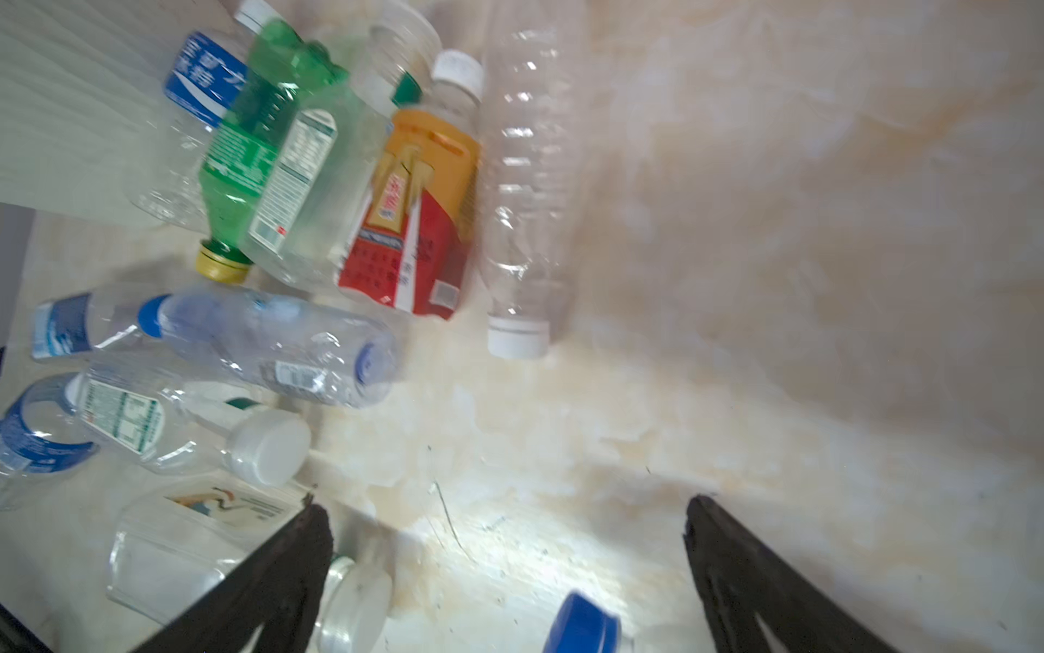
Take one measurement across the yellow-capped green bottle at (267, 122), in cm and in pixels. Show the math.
Real size ~ 15.5 cm
Edges: (196, 264), (309, 42)
Size in pixels = sqrt((309 - 196)**2 + (264 - 42)**2) = 249 px
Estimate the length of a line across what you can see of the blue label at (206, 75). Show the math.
Real size ~ 4.5 cm
Edges: (184, 108), (224, 49)
Size in pixels = sqrt((224 - 184)**2 + (108 - 49)**2) = 71 px
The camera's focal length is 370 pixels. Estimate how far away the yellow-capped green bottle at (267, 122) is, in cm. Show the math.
Distance = focal length * real size / size in pixels = 370 * 15.5 / 249 = 23.0 cm
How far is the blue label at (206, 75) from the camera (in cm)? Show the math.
Distance = focal length * real size / size in pixels = 370 * 4.5 / 71 = 23.5 cm
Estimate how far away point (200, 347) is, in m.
0.237
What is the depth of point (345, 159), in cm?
20.1
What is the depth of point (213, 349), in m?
0.229
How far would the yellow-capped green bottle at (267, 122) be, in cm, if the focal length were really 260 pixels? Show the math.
Distance = focal length * real size / size in pixels = 260 * 15.5 / 249 = 16.2 cm
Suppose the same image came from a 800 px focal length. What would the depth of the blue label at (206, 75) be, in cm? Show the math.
Distance = focal length * real size / size in pixels = 800 * 4.5 / 71 = 50.7 cm
